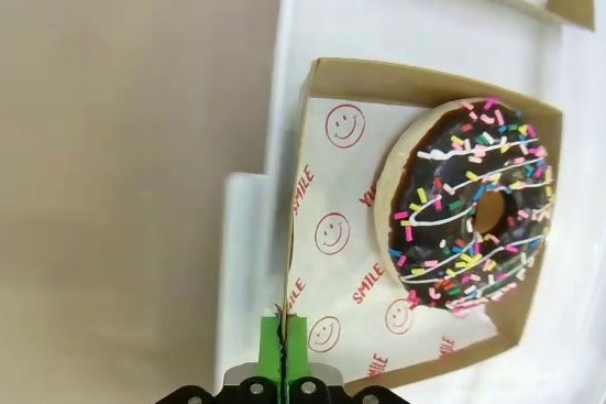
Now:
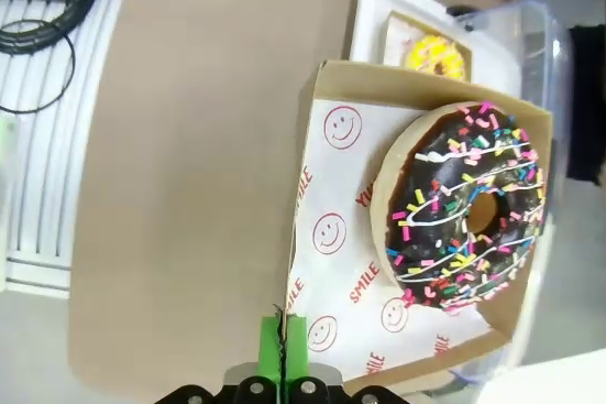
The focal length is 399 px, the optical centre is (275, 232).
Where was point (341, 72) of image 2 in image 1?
moved
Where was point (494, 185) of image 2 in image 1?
moved
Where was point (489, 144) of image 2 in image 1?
moved
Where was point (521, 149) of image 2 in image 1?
moved
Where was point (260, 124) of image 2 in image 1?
[79, 38]
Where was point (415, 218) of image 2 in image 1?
moved
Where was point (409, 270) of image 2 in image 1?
moved
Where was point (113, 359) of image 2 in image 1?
out of view
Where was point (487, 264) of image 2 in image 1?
moved
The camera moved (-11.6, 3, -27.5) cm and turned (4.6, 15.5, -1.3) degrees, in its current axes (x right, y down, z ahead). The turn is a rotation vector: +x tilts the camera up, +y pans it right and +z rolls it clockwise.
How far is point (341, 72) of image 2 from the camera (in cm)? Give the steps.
Same point in image 1: it moved, so can't triangulate
Depth ≈ 14.4 cm
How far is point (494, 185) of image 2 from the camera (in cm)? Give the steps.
Same point in image 1: it moved, so can't triangulate
Depth ≈ 15.8 cm
